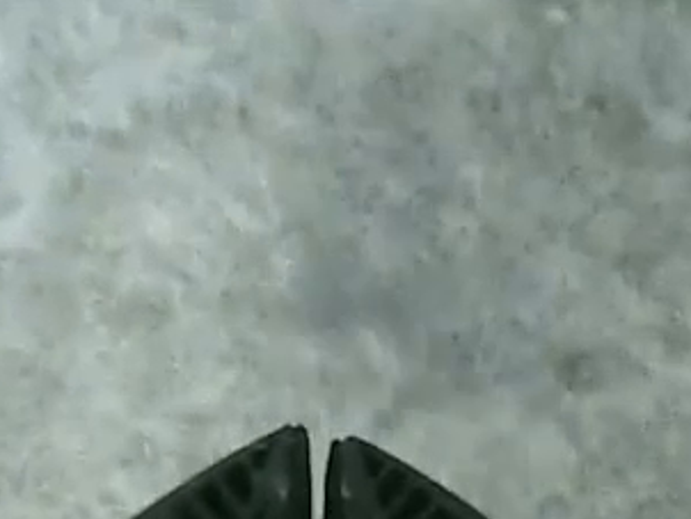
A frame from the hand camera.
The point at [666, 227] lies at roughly 5.2 in from the camera.
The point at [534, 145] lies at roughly 5.1 in from the camera.
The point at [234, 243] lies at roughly 5.3 in from the camera.
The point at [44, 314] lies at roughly 5.4 in from the camera.
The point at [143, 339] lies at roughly 5.4 in from the camera.
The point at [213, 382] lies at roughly 5.4 in from the camera.
